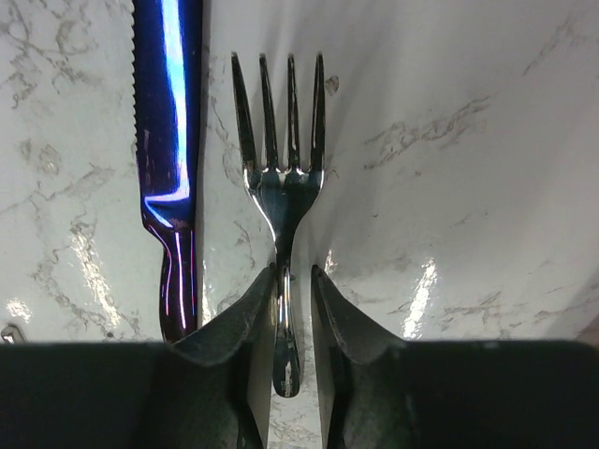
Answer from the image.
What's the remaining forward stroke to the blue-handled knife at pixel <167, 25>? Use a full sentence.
Projected onto the approach axis, the distance from the fingertips to the blue-handled knife at pixel <167, 25> comes to 18 millimeters.

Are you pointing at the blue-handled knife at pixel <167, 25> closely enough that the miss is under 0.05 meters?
no

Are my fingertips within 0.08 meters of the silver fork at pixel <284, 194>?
yes

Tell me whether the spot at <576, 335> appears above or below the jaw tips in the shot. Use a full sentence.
In the shot, the spot at <576, 335> is below the jaw tips.

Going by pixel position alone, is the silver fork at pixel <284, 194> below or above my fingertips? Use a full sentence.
The silver fork at pixel <284, 194> appears above the fingertips in the frame.

